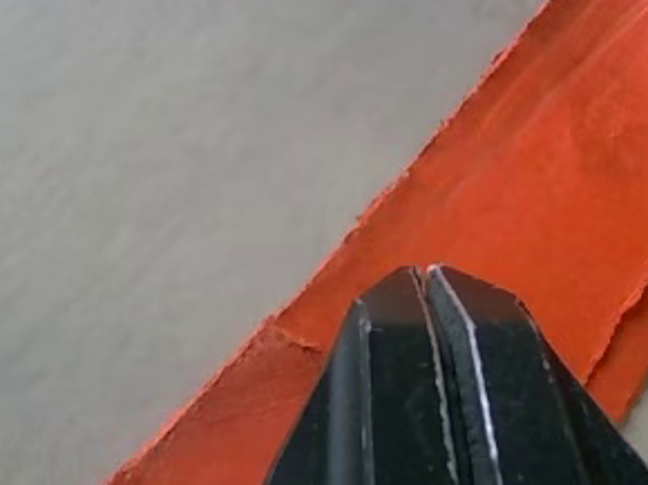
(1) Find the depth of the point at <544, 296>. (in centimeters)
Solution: 11.0
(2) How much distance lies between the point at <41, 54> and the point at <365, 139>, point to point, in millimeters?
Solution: 47
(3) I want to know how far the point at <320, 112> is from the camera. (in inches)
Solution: 4.6
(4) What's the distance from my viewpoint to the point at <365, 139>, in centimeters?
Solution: 11.6
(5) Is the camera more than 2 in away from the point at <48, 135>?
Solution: Yes
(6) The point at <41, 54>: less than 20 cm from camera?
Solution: Yes
